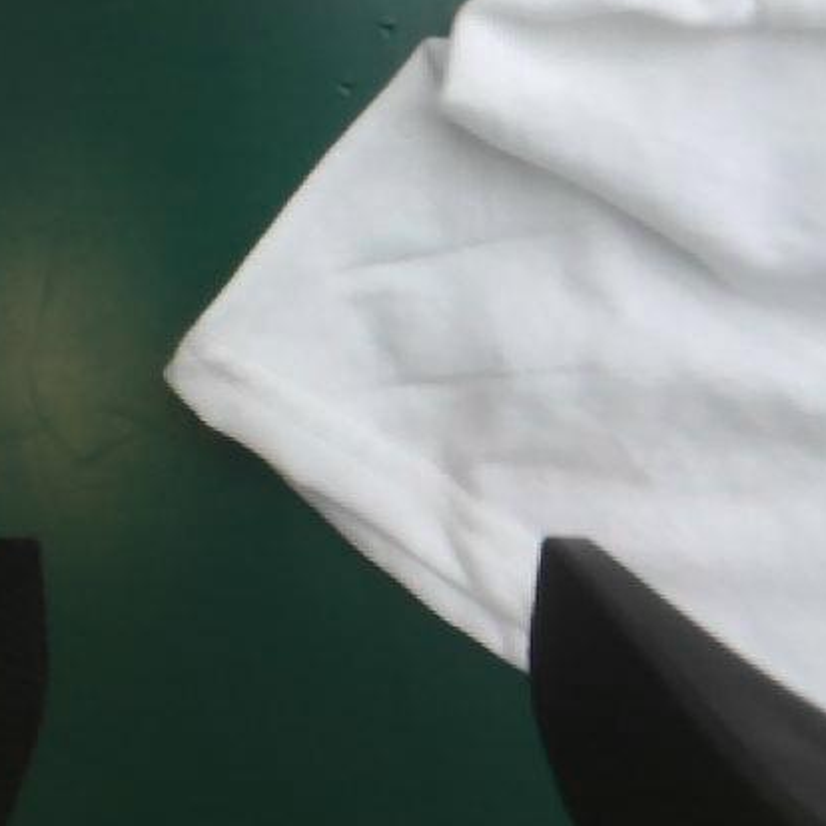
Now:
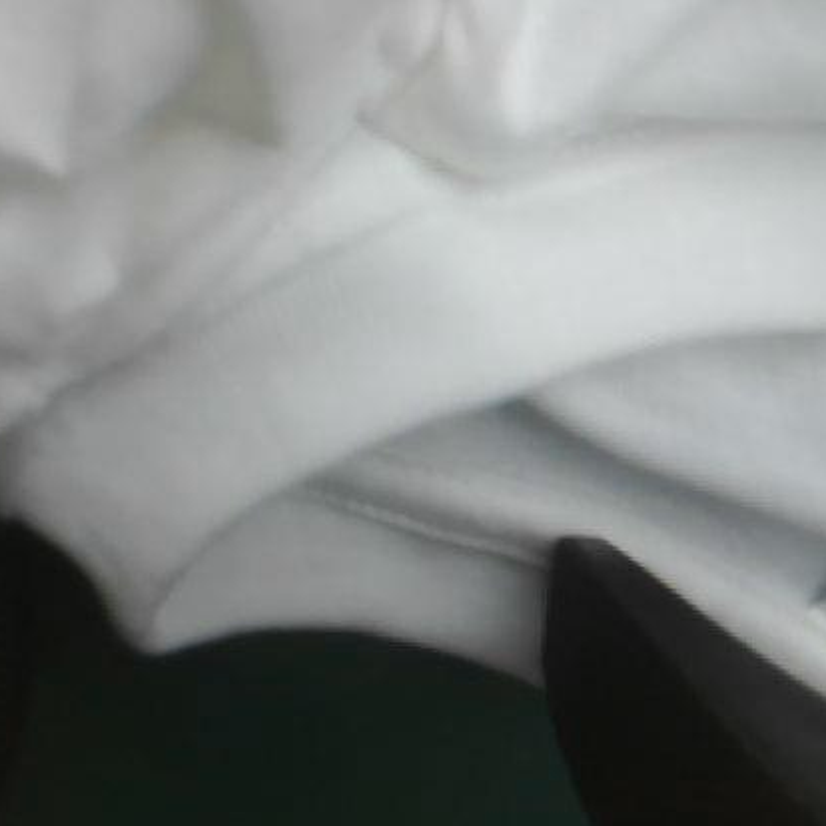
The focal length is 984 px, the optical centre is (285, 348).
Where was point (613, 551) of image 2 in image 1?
on the gripper
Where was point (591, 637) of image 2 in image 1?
on the gripper
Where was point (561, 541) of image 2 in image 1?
on the gripper
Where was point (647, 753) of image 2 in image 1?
on the gripper
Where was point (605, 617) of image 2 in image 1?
on the gripper
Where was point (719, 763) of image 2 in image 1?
on the gripper
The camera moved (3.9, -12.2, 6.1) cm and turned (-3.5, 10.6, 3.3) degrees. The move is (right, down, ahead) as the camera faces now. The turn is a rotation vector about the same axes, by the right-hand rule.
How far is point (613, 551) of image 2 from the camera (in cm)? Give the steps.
Match in image 1: it moves with the camera, so can't triangulate
Estimated depth ~ 11.1 cm
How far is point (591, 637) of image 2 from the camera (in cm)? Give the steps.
Match in image 1: it moves with the camera, so can't triangulate
Estimated depth ~ 10.4 cm
